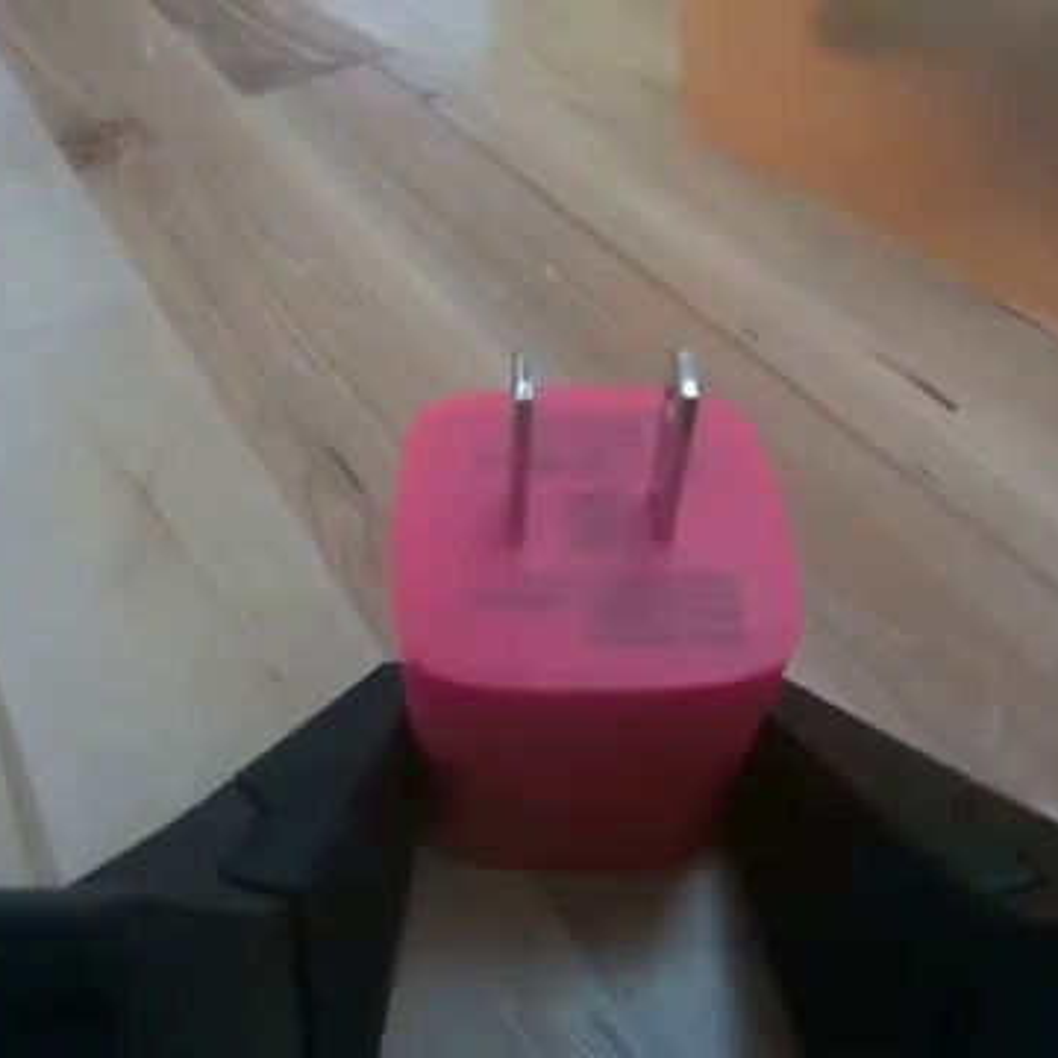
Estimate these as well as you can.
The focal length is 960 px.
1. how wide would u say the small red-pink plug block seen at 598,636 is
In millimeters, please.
That'd be about 33 millimeters.
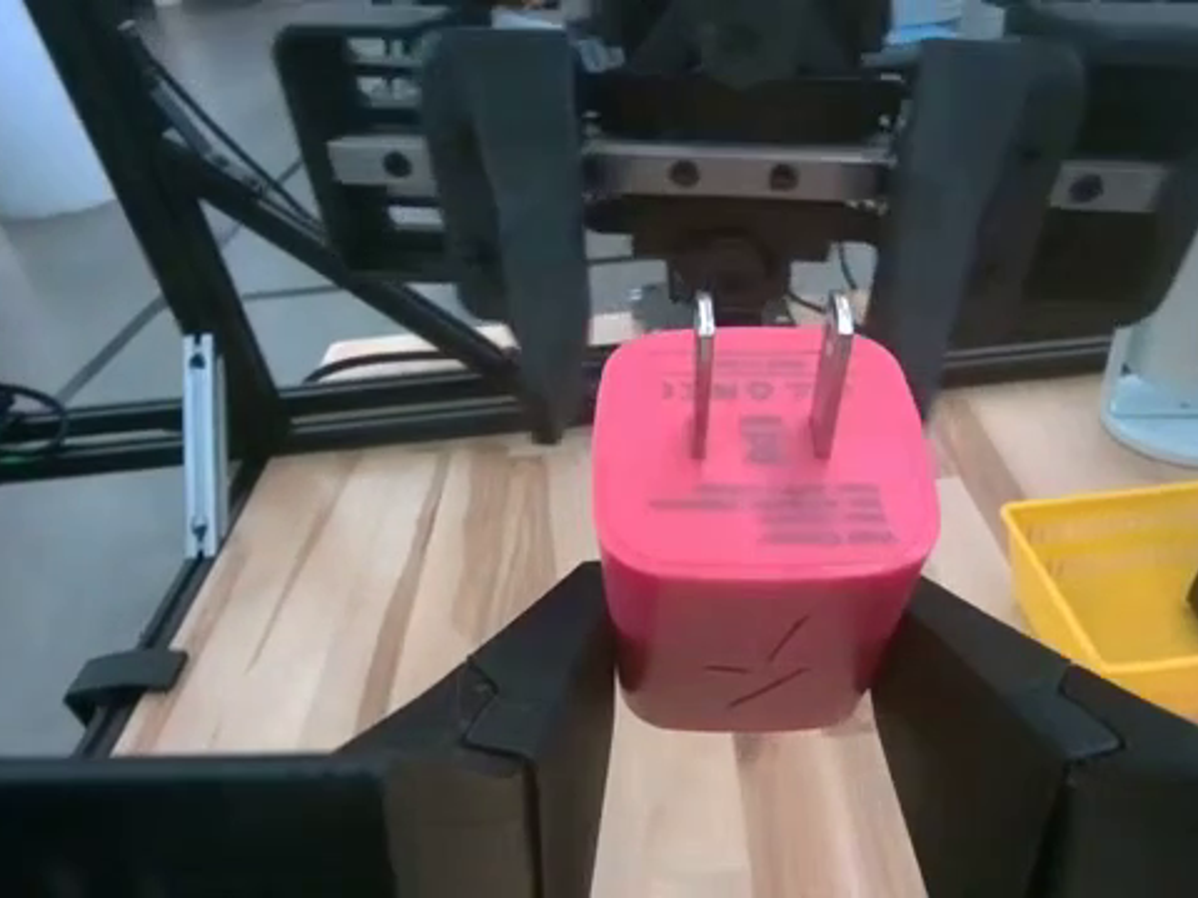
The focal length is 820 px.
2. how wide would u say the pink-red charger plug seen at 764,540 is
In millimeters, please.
That'd be about 33 millimeters.
